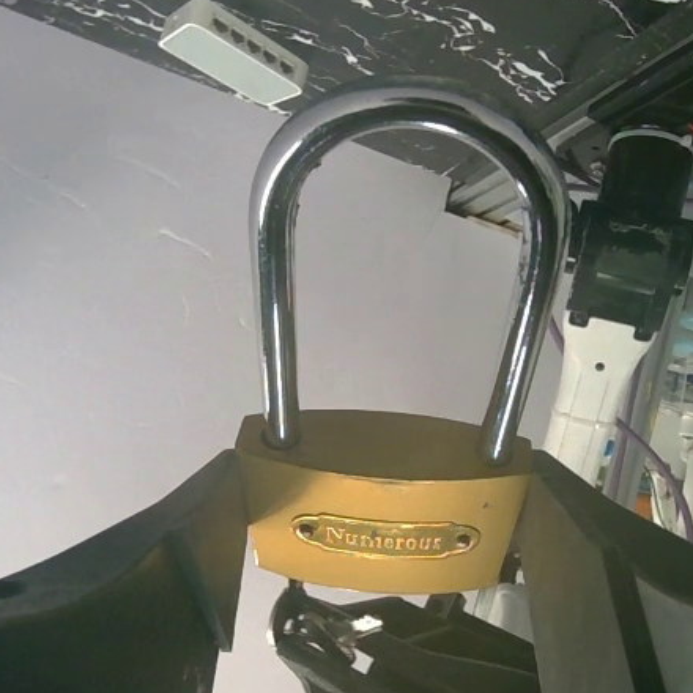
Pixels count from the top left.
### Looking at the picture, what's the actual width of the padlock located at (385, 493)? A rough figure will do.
5 centimeters

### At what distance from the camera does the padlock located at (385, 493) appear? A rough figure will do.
13 centimeters

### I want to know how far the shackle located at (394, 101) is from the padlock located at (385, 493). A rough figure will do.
7 centimeters

